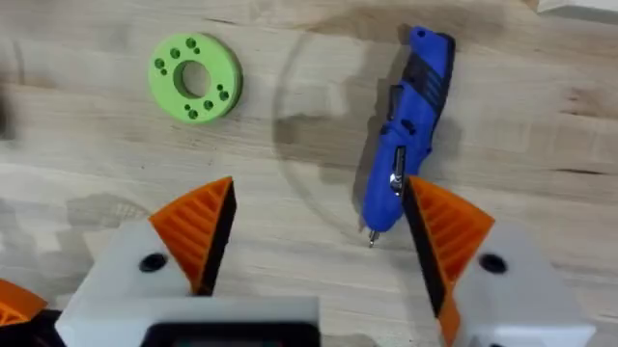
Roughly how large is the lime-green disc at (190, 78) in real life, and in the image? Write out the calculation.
True size ≈ 9.2 cm
Opposite edges: (149, 78), (241, 78)
Size in the image = 241 - 149 = 92 px
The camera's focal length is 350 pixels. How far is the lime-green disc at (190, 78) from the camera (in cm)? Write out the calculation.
Depth = focal length * true size / size in the image = 350 * 9.2 / 92 = 35.0 cm
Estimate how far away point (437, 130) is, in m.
0.373
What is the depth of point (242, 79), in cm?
36.7
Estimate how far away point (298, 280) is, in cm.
43.1
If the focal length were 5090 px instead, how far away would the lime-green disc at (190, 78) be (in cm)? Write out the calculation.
Depth = focal length * true size / size in the image = 5090 * 9.2 / 92 = 509.0 cm
